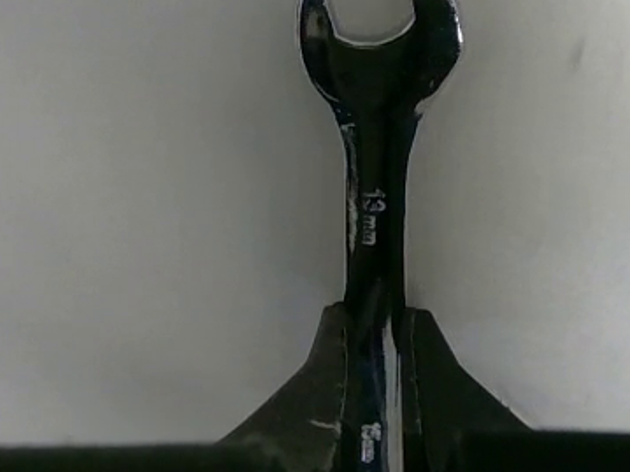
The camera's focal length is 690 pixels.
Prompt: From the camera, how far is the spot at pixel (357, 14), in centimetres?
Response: 12.6cm

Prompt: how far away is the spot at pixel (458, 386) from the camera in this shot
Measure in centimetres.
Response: 9.7cm

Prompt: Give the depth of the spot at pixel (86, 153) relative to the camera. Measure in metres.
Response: 0.154m

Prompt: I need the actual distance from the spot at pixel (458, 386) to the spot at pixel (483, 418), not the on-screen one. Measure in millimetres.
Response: 12mm

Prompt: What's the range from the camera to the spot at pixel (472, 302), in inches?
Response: 5.9in

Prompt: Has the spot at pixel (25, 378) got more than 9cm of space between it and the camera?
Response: yes

